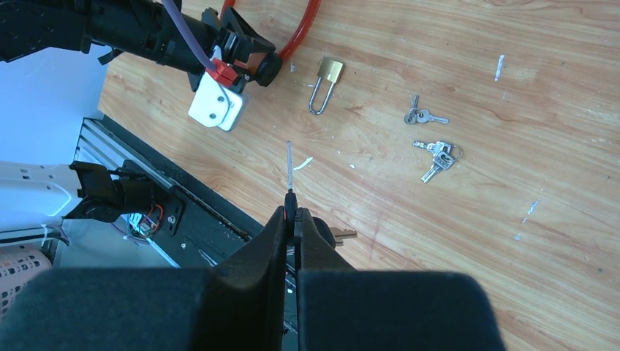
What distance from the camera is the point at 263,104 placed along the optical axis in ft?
1.536

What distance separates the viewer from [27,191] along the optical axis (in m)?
0.398

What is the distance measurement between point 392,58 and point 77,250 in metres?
0.814

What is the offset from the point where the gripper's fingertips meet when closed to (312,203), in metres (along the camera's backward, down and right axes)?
(-0.276, 0.021, 0.013)

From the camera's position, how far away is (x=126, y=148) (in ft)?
2.142

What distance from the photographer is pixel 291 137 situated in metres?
0.443

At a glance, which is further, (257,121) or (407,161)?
(257,121)

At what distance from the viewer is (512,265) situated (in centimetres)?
31.0

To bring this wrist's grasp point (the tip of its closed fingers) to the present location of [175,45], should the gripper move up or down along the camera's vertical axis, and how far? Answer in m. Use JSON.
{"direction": "up", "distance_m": 0.149}

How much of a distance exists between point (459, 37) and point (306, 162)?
0.231 metres

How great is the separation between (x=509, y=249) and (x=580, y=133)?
0.125 m

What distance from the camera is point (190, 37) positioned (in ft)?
0.950

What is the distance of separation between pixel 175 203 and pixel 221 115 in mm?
316

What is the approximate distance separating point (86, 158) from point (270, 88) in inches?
21.18

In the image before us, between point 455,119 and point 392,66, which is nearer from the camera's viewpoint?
point 455,119

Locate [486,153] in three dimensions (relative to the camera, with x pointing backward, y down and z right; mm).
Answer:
(-322, -21, 185)

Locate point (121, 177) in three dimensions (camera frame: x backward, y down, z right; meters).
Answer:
(-0.602, 0.007, -0.358)

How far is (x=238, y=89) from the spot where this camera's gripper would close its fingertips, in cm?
17.9

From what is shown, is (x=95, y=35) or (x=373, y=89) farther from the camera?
(x=373, y=89)

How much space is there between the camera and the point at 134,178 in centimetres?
57.6

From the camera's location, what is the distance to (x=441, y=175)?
13.54 inches

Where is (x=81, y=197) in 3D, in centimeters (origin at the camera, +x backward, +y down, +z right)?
(-45.4, 3.5, -32.9)

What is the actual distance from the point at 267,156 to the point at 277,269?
15.24 inches

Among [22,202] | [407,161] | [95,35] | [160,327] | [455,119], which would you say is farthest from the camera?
[22,202]

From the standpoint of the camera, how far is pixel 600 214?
0.908 ft

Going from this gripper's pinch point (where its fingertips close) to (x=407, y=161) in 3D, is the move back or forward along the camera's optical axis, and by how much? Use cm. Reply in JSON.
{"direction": "forward", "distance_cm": 21.3}

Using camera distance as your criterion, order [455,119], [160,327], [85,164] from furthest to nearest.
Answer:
[85,164]
[455,119]
[160,327]
